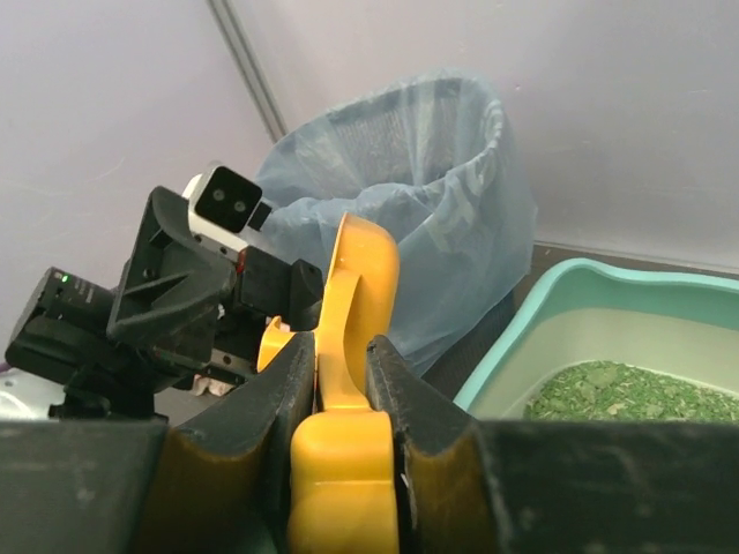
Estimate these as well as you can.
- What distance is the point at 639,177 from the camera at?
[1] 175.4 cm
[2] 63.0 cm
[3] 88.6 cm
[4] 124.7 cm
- [2]
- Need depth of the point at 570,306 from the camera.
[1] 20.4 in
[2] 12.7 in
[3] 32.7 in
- [1]
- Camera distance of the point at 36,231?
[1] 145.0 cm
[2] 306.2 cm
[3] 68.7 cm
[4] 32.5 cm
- [3]
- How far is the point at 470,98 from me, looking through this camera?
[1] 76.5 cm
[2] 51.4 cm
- [2]
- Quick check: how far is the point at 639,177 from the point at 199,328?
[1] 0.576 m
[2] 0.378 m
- [1]
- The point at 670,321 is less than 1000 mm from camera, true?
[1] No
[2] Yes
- [2]
